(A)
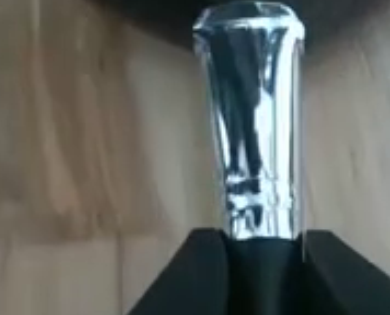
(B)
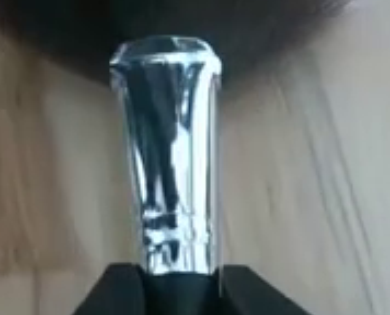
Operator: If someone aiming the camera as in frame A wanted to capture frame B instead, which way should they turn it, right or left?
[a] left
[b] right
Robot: b
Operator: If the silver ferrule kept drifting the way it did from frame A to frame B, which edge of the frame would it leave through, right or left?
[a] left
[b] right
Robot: a
